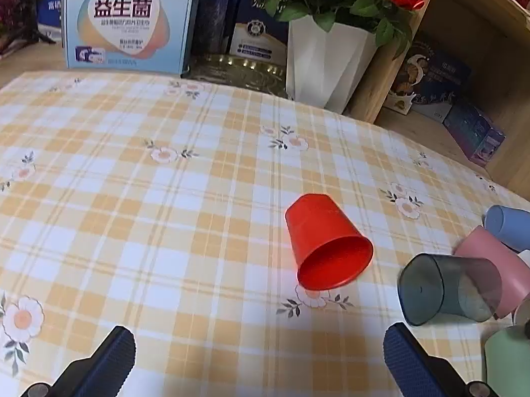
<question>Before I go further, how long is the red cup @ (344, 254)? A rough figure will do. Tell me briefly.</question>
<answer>It comes to about 9cm.</answer>
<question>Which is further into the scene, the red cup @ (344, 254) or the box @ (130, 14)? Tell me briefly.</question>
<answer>Looks like the box.</answer>
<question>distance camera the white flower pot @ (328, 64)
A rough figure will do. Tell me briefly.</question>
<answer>45cm or so.</answer>
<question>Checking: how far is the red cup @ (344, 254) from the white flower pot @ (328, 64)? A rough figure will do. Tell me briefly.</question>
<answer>Best guess: 35cm.</answer>
